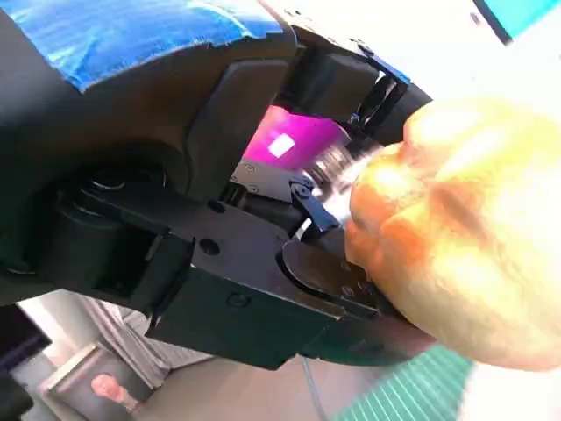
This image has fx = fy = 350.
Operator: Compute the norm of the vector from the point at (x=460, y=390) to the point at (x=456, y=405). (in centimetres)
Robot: 1.5 cm
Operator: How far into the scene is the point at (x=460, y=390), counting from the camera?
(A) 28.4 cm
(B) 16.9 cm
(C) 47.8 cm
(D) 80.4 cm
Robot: A
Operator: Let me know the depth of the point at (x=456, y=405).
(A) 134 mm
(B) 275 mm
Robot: B
